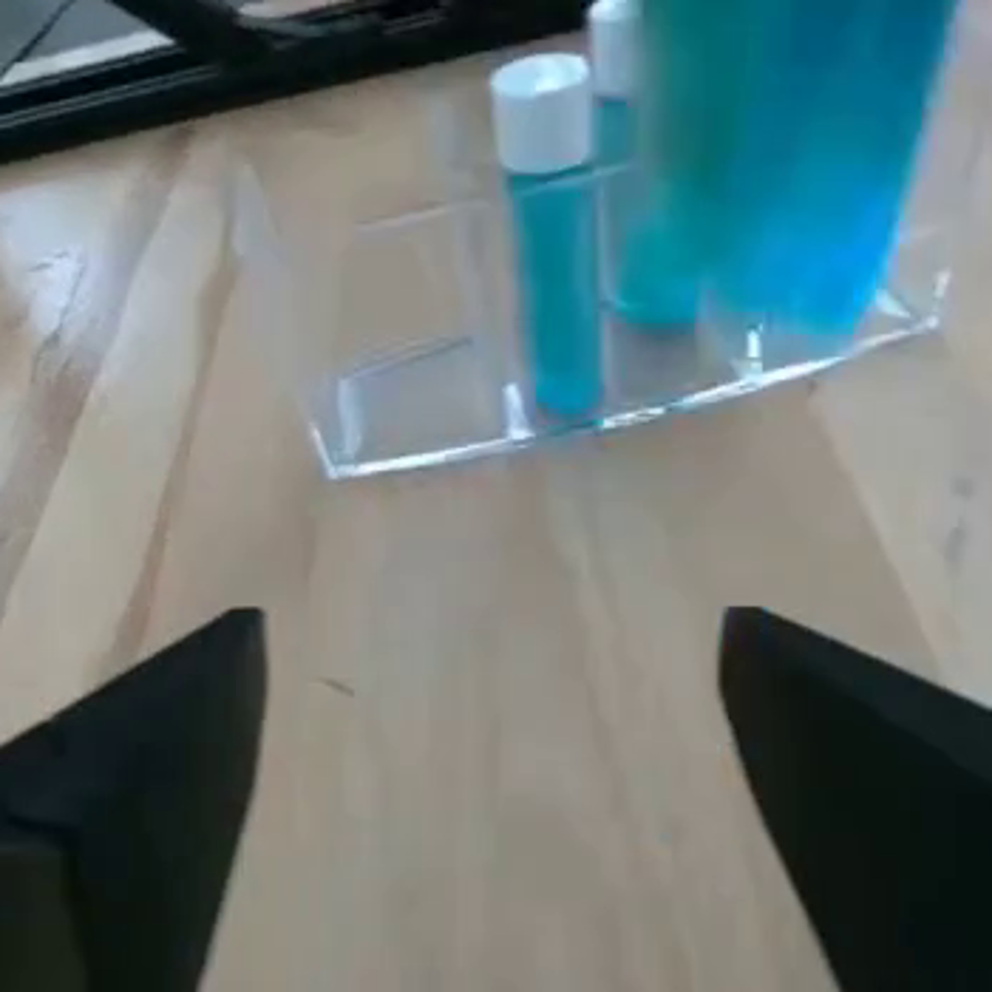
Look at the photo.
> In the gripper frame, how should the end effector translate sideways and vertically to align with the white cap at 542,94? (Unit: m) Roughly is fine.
Right by 0.02 m, up by 0.07 m.
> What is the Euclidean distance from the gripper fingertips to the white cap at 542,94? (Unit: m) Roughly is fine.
Approx. 0.14 m.
